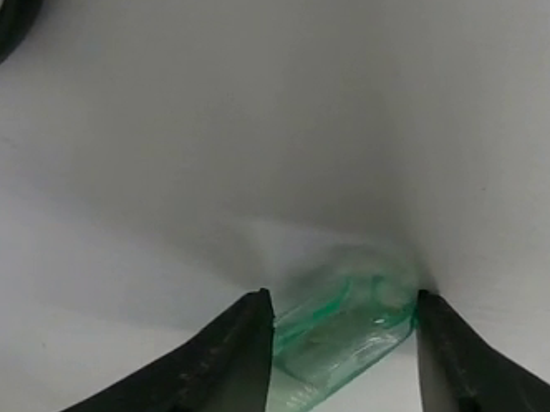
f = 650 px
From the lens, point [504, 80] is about 10.1 cm away.
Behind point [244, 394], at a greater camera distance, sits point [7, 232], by 4.9 cm.
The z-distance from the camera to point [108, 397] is 8.9 cm.
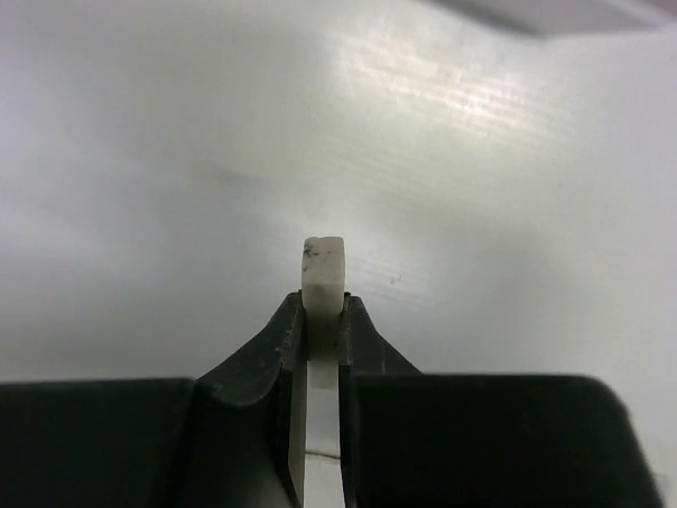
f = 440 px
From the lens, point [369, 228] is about 22.1 cm away.
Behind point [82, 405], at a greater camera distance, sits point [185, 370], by 21.1 cm.
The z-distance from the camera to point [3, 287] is 21.7 cm.
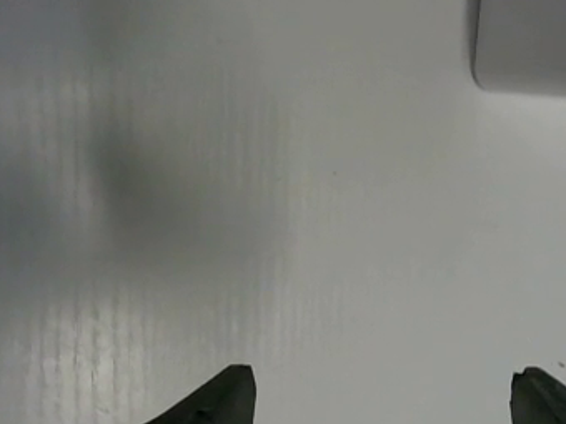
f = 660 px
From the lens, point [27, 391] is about 20.7 cm away.
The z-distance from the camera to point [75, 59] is 19.9 cm.
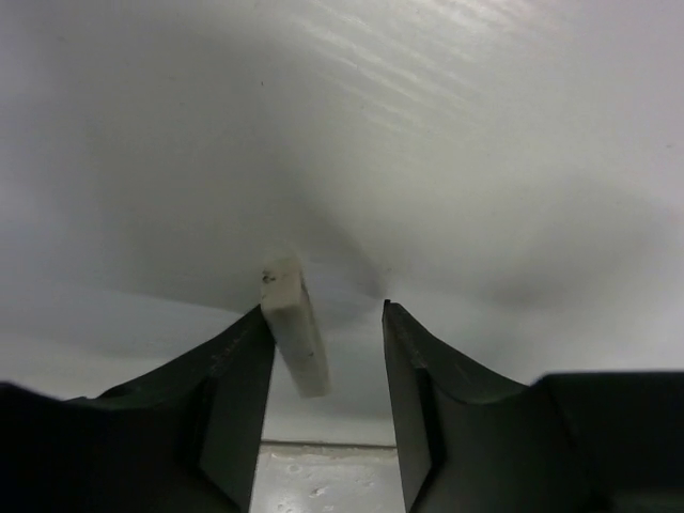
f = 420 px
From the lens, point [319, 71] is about 9.8 cm away.
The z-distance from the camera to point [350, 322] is 16.0 cm.
